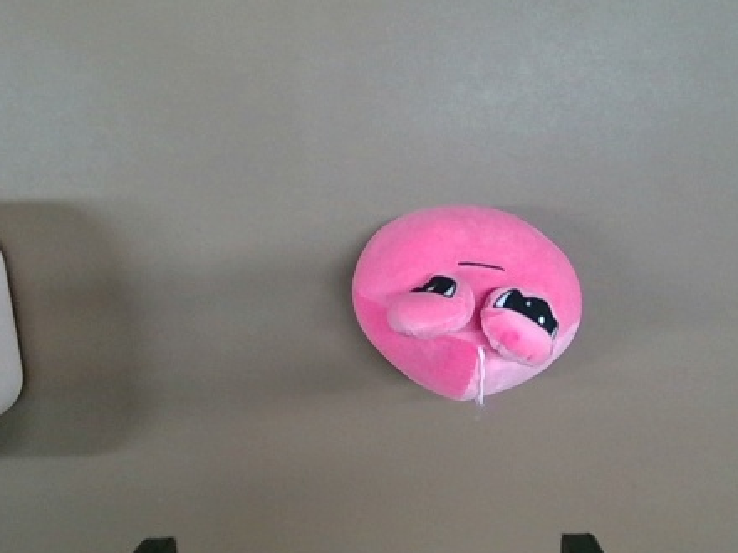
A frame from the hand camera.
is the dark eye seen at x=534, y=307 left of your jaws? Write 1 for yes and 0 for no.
0
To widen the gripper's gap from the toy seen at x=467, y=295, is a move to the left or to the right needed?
left
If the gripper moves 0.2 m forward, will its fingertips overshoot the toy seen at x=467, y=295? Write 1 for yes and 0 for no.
0
